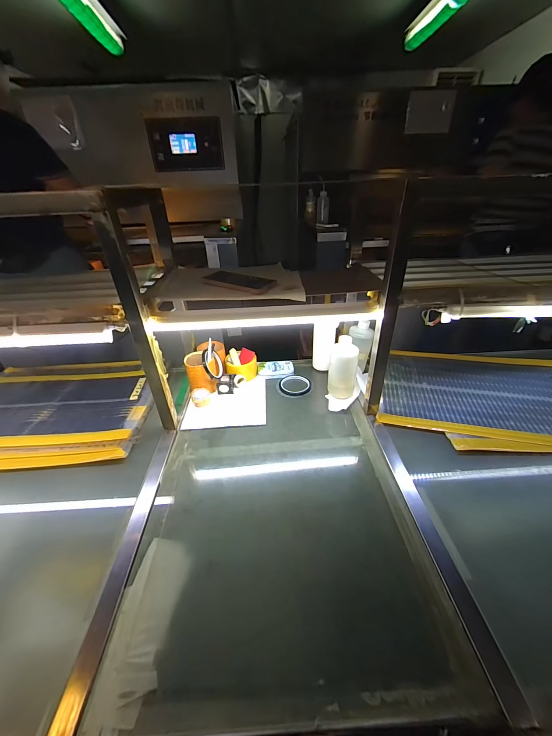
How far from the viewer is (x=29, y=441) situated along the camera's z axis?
2.261ft

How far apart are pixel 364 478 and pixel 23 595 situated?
0.608 metres

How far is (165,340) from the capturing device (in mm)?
939

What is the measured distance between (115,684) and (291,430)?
0.480 metres

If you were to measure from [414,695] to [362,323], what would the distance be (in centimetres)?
71.5

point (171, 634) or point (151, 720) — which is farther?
point (171, 634)

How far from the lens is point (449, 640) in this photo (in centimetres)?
36.7

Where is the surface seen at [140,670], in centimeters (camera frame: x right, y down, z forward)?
(-17.0, 38.1, 35.8)

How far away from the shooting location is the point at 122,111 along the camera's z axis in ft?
6.599

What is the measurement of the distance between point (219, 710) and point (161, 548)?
8.47 inches

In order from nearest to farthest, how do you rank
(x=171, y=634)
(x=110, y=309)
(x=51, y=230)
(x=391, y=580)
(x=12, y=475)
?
(x=171, y=634)
(x=391, y=580)
(x=110, y=309)
(x=12, y=475)
(x=51, y=230)

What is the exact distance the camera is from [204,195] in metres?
2.163

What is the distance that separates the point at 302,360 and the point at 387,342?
372 mm

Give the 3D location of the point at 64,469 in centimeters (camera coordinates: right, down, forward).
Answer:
(-45.9, 22.1, 61.8)

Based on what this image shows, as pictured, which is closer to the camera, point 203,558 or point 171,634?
point 171,634

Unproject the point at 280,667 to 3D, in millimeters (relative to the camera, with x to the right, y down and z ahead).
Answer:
(6, 375, 357)

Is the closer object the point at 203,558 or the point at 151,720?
the point at 151,720

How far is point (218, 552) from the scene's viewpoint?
18.48 inches

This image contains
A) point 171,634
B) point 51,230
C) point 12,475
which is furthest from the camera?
point 51,230

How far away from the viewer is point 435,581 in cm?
41.9

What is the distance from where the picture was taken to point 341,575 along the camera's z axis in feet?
1.455

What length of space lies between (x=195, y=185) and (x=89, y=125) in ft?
2.625

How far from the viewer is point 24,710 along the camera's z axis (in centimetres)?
35.1
